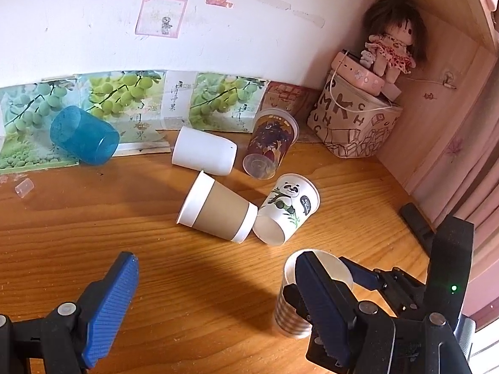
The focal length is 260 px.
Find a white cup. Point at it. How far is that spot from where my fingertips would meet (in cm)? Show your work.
Where the fingertips would meet: at (214, 255), depth ≈ 13.1 cm
White cup: at (198, 150), depth ≈ 37.0 cm
Forward = object depth - fingertip depth = 37.0 - 13.1 = 23.9 cm
Right of the fingertips ≈ -2.3 cm
Down from the fingertips ≈ -8.8 cm
Total distance = √(forward² + right² + down²) = √(23.9² + (-2.3)² + (-8.8)²) = 25.6 cm
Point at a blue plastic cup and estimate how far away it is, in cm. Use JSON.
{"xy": [82, 134], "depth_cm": 33.2}
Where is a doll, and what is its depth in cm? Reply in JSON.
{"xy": [394, 23], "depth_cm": 38.2}
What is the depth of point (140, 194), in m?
0.347
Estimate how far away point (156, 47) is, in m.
0.373
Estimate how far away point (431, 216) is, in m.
0.492
